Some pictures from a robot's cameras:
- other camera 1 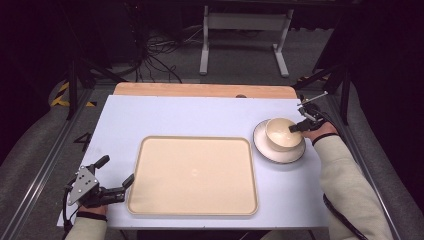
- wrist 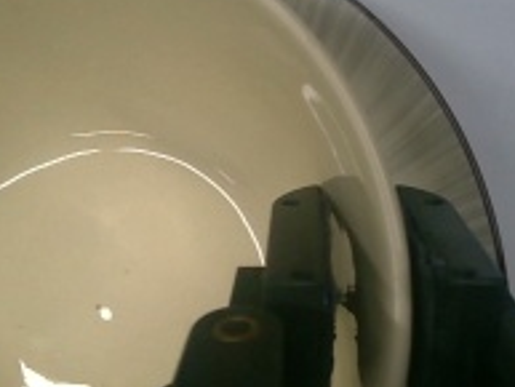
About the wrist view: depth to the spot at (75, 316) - 15 cm.
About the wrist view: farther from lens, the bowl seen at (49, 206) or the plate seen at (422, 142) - The bowl.
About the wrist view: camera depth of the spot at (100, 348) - 15 cm.
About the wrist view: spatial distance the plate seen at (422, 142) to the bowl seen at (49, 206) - 9 cm.
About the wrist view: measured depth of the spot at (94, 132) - 15 cm.
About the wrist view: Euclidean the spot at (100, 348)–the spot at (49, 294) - 2 cm.
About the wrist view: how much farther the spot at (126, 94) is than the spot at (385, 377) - 6 cm.
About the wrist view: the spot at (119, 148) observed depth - 15 cm.
